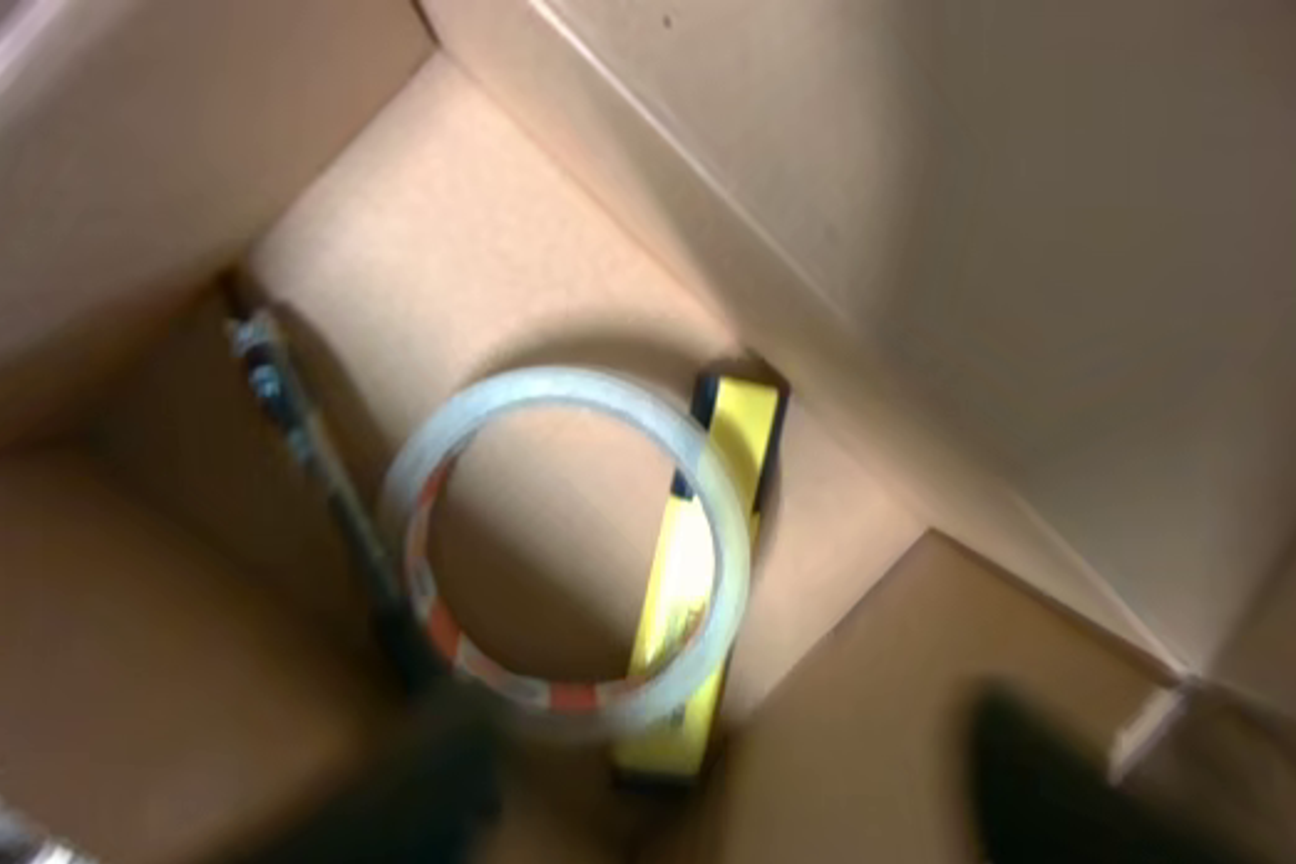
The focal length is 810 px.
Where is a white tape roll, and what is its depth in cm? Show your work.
Pixel: (616, 706)
Endpoints: (503, 373), (644, 726)
Size in pixels = √((644 − 503)² + (726 − 373)²) = 380 px
True size ≈ 9.4 cm
Depth = focal length × true size ÷ size in pixels = 810 × 9.4 ÷ 380 = 20.0 cm
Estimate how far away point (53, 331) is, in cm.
14.2
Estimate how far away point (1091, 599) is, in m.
0.142
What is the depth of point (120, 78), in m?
0.106
